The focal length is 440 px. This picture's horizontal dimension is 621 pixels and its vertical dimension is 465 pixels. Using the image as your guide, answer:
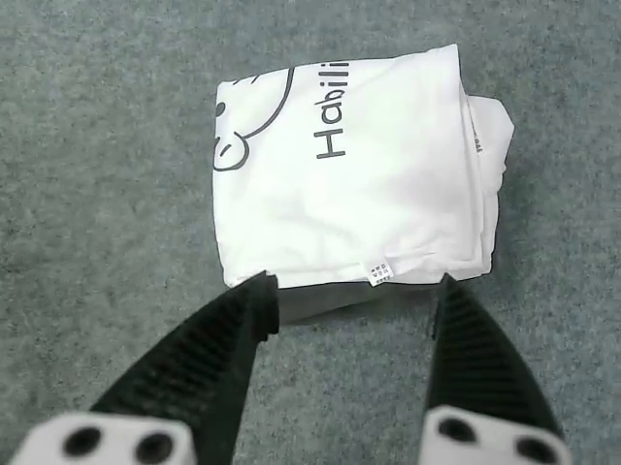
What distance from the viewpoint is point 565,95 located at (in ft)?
1.095

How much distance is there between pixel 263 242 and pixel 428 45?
0.661 ft

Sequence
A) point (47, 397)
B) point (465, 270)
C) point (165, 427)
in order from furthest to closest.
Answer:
point (47, 397) > point (465, 270) > point (165, 427)

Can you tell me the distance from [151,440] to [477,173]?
0.220 meters

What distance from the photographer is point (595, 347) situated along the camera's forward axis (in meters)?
0.318

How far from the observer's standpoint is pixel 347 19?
1.091 feet

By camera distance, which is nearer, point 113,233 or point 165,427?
point 165,427

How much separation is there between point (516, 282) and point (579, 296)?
1.87 inches

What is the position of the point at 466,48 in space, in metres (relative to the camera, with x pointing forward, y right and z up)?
(0.334, 0.122, 0.135)

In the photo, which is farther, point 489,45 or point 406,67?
point 489,45

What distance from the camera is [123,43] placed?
32.3 centimetres

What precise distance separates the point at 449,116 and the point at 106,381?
0.913ft

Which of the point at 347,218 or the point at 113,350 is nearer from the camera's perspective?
the point at 347,218

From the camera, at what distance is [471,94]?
33.1 centimetres

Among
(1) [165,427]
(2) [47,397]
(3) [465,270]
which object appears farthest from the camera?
(2) [47,397]

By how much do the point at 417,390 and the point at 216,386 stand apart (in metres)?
0.254

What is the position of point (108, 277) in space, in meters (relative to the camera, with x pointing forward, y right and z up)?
(0.307, -0.136, -0.035)

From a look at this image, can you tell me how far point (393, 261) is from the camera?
0.248 metres

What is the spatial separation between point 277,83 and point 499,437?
25.0 cm

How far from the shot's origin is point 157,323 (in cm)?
30.5

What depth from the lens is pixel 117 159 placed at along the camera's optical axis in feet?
1.031

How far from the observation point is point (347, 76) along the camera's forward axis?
0.897 ft

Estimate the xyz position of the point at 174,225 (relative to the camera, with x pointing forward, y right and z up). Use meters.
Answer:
(0.312, -0.092, 0.002)
